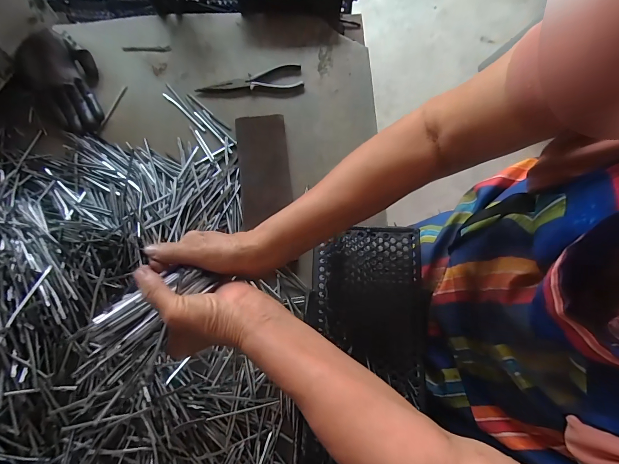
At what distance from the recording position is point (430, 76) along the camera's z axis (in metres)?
1.143

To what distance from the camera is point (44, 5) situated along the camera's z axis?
54.6cm

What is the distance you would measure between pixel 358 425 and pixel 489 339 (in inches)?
8.75

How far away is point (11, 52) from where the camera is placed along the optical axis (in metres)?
0.528

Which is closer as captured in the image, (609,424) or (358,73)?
(609,424)

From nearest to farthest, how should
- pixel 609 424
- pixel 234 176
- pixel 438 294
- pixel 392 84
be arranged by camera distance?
pixel 609 424 < pixel 438 294 < pixel 234 176 < pixel 392 84

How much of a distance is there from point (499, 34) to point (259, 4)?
1.033m

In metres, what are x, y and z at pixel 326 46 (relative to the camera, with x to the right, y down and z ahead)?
(0.030, -0.342, 0.584)

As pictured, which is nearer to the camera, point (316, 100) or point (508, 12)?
point (316, 100)

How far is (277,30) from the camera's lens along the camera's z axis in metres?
0.586

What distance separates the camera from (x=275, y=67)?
572 millimetres

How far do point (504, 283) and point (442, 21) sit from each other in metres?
1.249

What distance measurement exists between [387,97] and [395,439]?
1.123m

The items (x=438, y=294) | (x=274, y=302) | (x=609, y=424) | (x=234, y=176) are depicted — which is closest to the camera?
(x=609, y=424)

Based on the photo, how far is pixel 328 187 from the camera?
328 millimetres

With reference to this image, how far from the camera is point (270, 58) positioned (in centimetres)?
58.0

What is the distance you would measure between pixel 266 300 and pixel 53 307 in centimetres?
33.1

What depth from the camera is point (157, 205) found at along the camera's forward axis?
1.709 ft

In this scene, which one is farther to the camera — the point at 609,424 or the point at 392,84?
the point at 392,84

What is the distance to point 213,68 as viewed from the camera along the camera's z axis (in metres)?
0.580

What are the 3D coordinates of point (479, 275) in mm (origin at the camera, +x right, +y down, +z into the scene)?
(210, 54, 393)

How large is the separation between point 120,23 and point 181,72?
0.497 feet

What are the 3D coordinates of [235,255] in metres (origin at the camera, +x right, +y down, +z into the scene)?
(-0.075, 0.024, 0.318)
